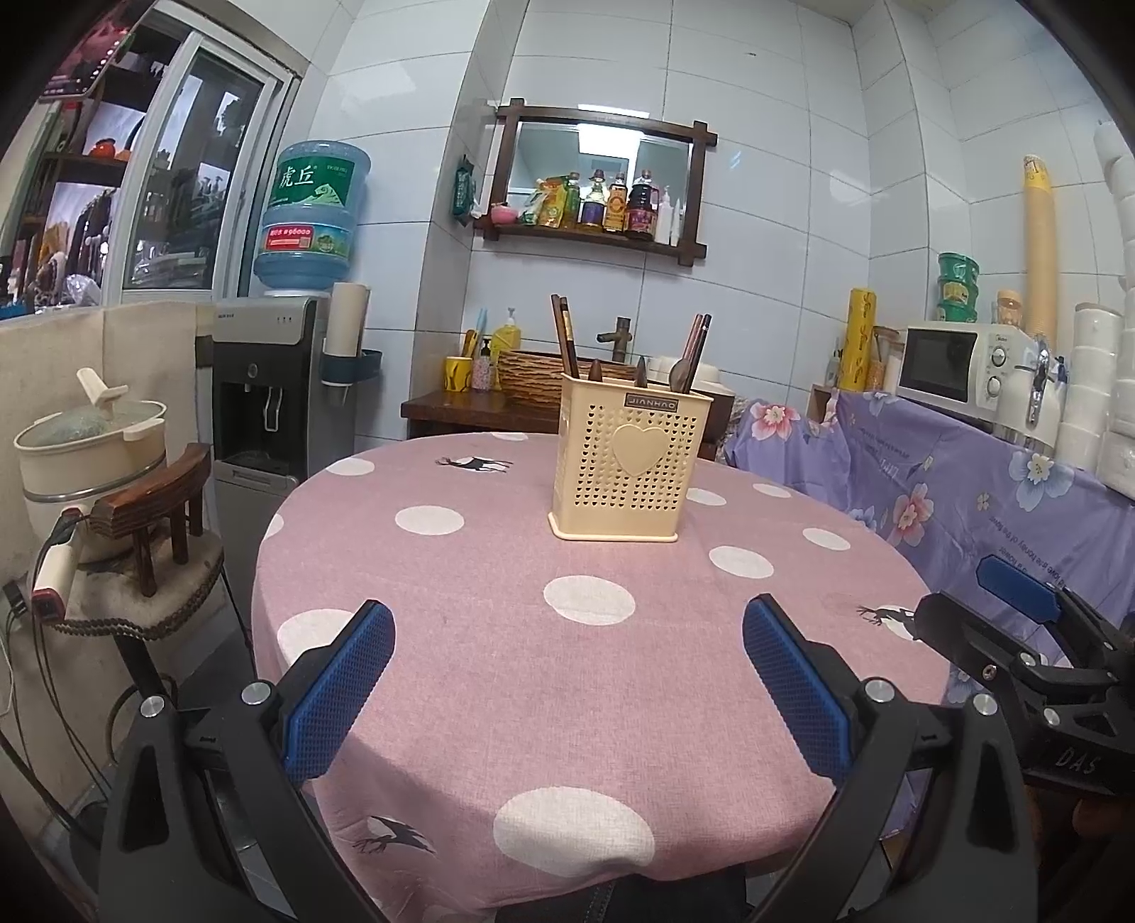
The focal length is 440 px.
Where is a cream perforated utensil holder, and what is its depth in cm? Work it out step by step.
Location: (628, 461)
Edge pixels: (621, 540), (637, 387)
Size in pixels = √((637 − 621)² + (540 − 387)²) = 154 px
True size ≈ 15.3 cm
Distance = focal length × true size ÷ size in pixels = 440 × 15.3 ÷ 154 = 43.7 cm
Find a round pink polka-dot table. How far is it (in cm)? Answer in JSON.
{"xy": [496, 639], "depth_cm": 26.5}
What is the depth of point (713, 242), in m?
1.28
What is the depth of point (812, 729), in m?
0.07
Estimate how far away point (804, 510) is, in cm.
61.0
